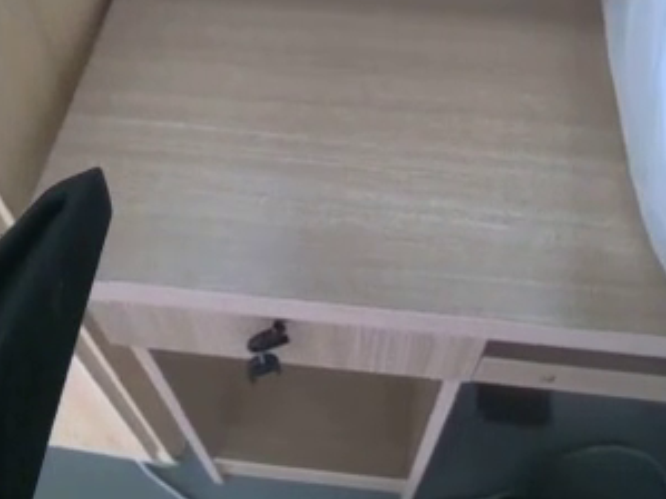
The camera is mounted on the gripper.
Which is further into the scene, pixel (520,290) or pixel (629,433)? Pixel (629,433) lies farther out.
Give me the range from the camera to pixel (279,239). Looks like 463 millimeters.
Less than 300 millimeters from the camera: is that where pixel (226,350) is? nope
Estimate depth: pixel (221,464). 975 millimeters.
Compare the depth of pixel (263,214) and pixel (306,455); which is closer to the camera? Closer: pixel (263,214)
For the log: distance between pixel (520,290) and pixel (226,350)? That's roughly 224 millimeters.
